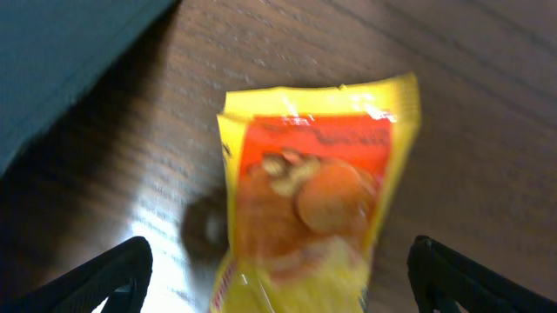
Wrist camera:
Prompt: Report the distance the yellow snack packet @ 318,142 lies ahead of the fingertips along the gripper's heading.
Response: 0.9 cm

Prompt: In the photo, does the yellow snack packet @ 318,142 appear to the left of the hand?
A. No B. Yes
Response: A

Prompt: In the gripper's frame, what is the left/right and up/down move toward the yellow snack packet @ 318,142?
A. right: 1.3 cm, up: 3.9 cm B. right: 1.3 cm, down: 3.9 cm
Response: A

